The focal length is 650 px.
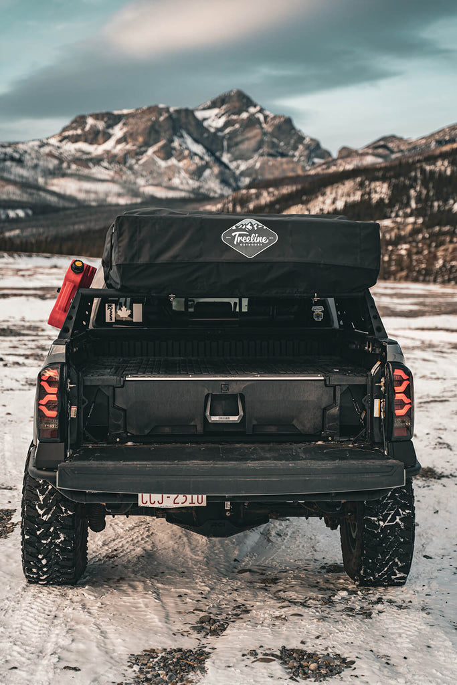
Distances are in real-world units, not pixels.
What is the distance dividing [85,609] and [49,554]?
45 centimetres

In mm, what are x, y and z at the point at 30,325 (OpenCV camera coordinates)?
(-6734, -580, 22156)

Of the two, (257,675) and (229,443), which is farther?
(229,443)

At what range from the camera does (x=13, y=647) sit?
3412 mm

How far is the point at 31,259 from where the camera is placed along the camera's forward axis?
233 ft

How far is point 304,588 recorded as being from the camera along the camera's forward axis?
4.42 metres

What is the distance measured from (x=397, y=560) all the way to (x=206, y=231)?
251 cm

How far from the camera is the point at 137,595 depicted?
423 centimetres

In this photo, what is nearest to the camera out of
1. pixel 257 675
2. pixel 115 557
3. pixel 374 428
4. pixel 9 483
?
pixel 257 675

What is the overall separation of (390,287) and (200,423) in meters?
56.8

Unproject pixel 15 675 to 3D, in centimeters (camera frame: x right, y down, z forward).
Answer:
(-102, 160, 312)

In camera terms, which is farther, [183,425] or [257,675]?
[183,425]

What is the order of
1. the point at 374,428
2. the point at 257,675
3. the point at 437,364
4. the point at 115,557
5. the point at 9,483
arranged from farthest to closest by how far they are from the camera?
the point at 437,364
the point at 9,483
the point at 115,557
the point at 374,428
the point at 257,675

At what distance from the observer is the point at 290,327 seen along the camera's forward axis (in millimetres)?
5730

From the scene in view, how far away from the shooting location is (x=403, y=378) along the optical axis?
4.06 metres

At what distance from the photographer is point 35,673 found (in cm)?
315

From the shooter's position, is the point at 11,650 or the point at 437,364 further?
the point at 437,364

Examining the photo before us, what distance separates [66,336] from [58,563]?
4.80 feet

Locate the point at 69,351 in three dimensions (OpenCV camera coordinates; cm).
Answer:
(-98, 6, 403)

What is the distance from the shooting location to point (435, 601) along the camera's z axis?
4.16m

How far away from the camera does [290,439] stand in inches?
167

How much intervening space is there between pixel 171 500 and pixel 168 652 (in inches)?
31.1

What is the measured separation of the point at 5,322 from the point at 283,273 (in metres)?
19.9
